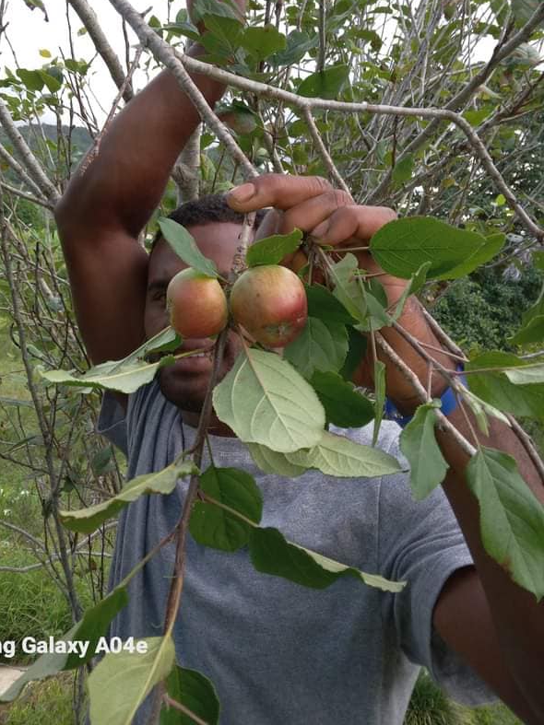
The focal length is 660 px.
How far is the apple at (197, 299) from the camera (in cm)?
61.2
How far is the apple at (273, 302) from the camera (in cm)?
60.4
